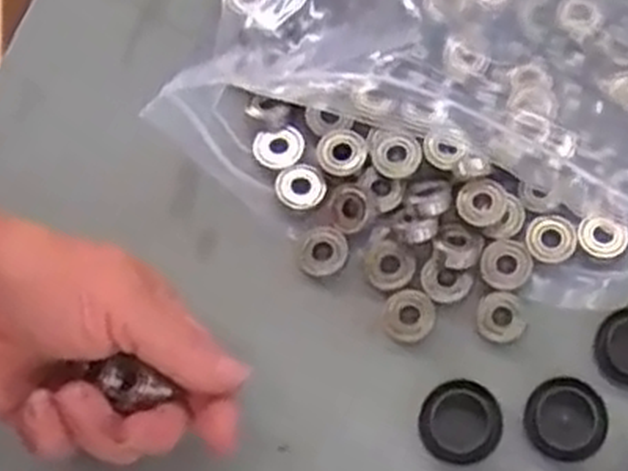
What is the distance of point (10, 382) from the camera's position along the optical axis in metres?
0.369

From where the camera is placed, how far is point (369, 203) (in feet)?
1.332

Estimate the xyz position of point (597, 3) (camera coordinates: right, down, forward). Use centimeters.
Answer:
(12.0, -9.9, 38.7)

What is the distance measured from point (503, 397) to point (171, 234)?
16.4 centimetres

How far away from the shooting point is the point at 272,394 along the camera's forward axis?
396 millimetres

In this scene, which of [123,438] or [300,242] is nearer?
[123,438]

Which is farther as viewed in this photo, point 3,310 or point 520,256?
point 520,256

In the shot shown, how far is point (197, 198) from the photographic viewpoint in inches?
16.33

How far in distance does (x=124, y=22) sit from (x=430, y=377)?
8.82 inches

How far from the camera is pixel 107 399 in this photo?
36.6 cm

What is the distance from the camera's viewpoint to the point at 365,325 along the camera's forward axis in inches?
15.62

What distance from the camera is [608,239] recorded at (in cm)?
38.0

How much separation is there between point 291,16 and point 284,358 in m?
0.141

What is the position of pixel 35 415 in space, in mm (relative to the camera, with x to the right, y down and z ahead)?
(-94, 61, 354)

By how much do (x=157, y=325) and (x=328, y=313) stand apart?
0.077 m

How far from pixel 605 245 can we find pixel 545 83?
76 millimetres

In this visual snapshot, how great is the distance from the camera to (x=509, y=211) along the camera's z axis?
390 mm

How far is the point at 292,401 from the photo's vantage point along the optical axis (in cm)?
39.3

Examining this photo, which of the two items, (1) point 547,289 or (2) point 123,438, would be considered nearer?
(2) point 123,438

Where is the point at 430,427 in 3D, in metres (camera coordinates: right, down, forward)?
(0.046, 0.074, 0.372)

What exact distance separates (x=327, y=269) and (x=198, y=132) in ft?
0.254
